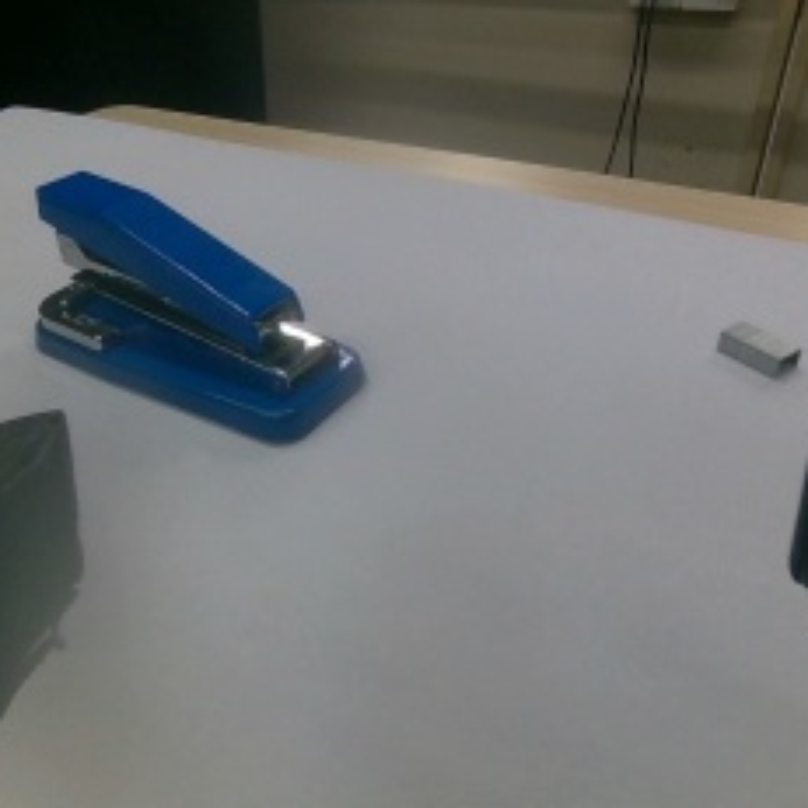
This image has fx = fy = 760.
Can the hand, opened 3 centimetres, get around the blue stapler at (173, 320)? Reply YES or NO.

NO

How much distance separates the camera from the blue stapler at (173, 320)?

about 268 millimetres

